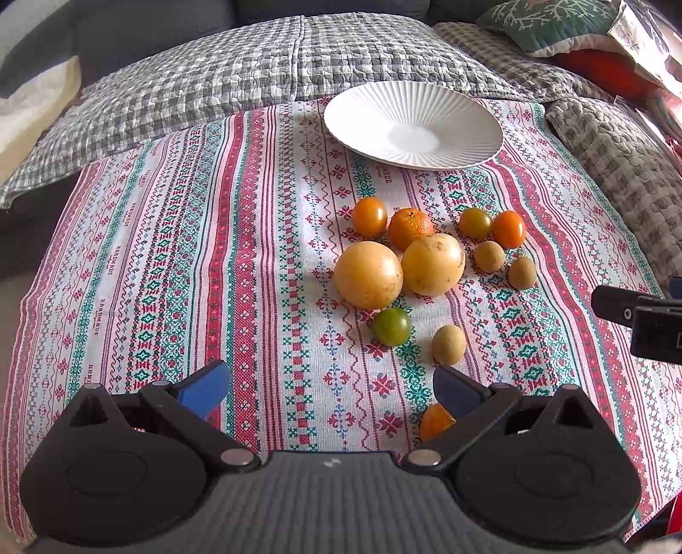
Reading the picture like a line of English text, which of the green tomato at column 391, row 326 or the orange tomato at column 507, row 226 would you reach first?
The green tomato
With only a small cloth at hand, which would be easier to cover completely, the green tomato at column 391, row 326 or the large round yellow fruit at column 368, row 272?
The green tomato
Is this statement true or false: the orange tomato at column 507, row 226 is not to the right of the large round yellow fruit at column 368, row 272?
False
